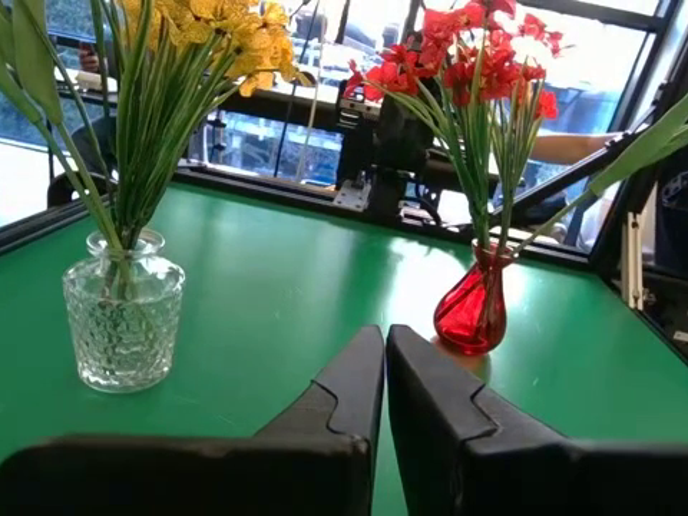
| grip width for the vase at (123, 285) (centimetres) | 7.5 |
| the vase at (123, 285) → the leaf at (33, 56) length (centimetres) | 13.9 |
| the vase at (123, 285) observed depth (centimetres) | 30.0 |
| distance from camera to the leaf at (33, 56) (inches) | 9.7 |
